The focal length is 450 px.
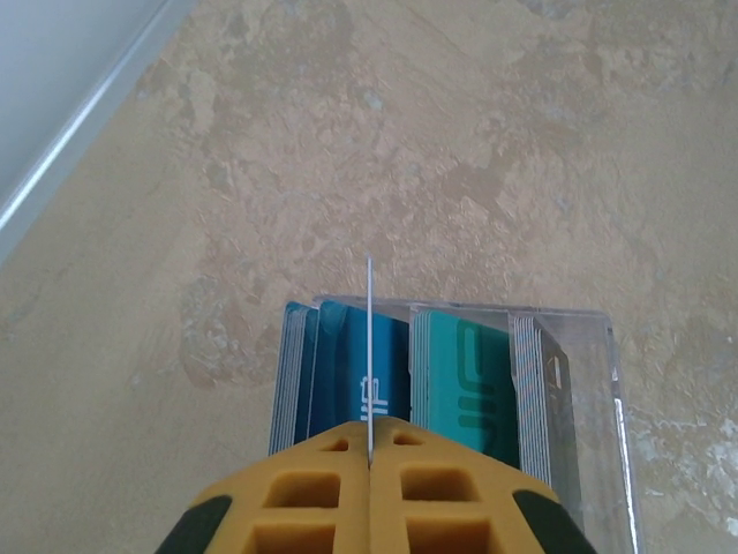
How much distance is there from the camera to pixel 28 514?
0.668 ft

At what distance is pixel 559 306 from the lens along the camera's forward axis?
0.659 feet

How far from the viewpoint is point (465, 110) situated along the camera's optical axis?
24.5cm

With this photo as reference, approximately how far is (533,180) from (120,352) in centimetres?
22.5

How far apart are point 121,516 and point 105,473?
2.1 centimetres

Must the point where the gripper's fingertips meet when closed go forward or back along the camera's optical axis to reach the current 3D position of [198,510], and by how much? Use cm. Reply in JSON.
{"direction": "back", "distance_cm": 3.4}

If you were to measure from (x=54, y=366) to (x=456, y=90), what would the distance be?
25.9 cm

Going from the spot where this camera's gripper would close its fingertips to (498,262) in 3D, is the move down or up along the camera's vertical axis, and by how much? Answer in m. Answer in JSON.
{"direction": "up", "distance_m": 0.040}

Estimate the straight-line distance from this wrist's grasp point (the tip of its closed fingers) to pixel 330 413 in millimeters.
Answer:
37

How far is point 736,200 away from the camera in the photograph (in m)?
0.206

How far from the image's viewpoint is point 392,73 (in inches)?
10.29

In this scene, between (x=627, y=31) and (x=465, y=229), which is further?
(x=627, y=31)

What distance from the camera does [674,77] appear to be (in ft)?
0.764

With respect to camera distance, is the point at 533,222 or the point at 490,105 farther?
the point at 490,105

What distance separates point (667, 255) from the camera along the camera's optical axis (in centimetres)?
20.1

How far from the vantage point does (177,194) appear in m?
0.254

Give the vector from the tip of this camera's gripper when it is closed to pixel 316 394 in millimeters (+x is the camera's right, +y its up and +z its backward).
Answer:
(-15, 0, -35)

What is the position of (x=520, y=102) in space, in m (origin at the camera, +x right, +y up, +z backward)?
(0.084, 0.093, -0.241)

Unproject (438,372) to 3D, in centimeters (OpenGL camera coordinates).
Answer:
(2.4, -3.1, -14.3)

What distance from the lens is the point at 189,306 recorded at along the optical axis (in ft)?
0.748

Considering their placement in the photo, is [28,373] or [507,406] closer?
[507,406]

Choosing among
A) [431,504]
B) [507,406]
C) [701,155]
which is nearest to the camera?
[431,504]

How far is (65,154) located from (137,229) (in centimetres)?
8.4

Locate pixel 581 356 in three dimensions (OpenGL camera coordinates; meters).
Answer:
(0.093, -0.035, -0.191)

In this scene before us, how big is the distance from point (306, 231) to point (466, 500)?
17.9 centimetres

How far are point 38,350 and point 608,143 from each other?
0.312m

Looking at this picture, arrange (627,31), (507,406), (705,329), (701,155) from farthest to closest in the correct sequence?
(627,31) > (701,155) > (705,329) > (507,406)
